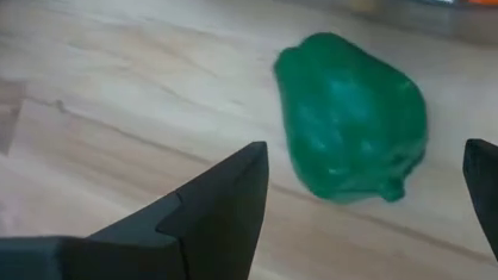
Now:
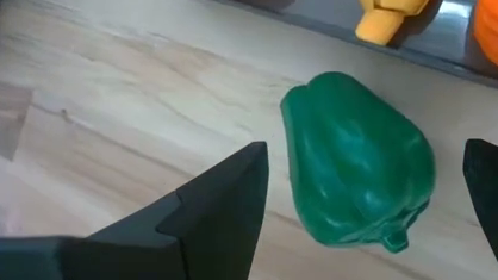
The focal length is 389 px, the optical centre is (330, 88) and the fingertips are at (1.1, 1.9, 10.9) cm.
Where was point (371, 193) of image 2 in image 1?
[365, 141]
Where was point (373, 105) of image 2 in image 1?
[364, 59]
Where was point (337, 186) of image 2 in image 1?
[333, 137]
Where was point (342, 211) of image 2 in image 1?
[338, 159]
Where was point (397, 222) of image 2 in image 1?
[392, 168]
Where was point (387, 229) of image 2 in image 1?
[383, 176]
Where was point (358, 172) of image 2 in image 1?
[352, 121]
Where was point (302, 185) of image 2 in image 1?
[298, 135]
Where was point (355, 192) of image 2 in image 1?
[350, 141]
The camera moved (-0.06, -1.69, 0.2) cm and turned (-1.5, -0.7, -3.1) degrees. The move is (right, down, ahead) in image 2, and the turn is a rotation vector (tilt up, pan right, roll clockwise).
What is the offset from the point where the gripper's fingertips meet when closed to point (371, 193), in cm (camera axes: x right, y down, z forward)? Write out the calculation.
In image 1: (365, 141)
Lens distortion: small
Corrected for the turn = (365, 141) rotated by (1.5, 0.7, 3.1) degrees = (367, 133)
Parallax in y = 133 - 193 = -60 px
Pixels from centre = 133 - 88 = 45 px
Depth = (focal length * move down - pixels from centre * move ahead) / parallax = (389 * (-1.69) - 45 * 0.2) / (-60) = (-657.41 - 9) / (-60) = -666.41 / (-60) = 11.1 cm
Right of the camera = (x - centre x) * depth / focal length = (371 - 330) * 11.1 / 389 = 1.2 cm
Down from the camera = (y - centre y) * depth / focal length = (193 - 88) * 11.1 / 389 = 3.0 cm
From the fingertips = (right, down, depth) - fingertips = (1.2, 3.0, 11.1) - (1.1, 1.9, 10.9) = (0.1, 1.1, 0.2) cm
Would the fingertips close on that exact spot? maybe
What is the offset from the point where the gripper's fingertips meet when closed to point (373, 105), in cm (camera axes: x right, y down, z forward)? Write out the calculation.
In image 1: (364, 59)
Lens distortion: small
Corrected for the turn = (364, 59) rotated by (1.5, 0.7, 3.1) degrees = (371, 51)
Parallax in y = 51 - 105 = -54 px
Pixels from centre = 51 - 88 = -37 px
Depth = (focal length * move down - pixels from centre * move ahead) / parallax = (389 * (-1.69) - (-37) * 0.2) / (-54) = (-657.41 - (-7.4)) / (-54) = -650.01 / (-54) = 12.0 cm
Right of the camera = (x - centre x) * depth / focal length = (373 - 330) * 12.0 / 389 = 1.3 cm
Down from the camera = (y - centre y) * depth / focal length = (105 - 88) * 12.0 / 389 = 0.5 cm
From the fingertips = (right, down, depth) - fingertips = (1.3, 0.5, 12.0) - (1.1, 1.9, 10.9) = (0.2, -1.4, 1.1) cm
Would the fingertips close on that exact spot? maybe
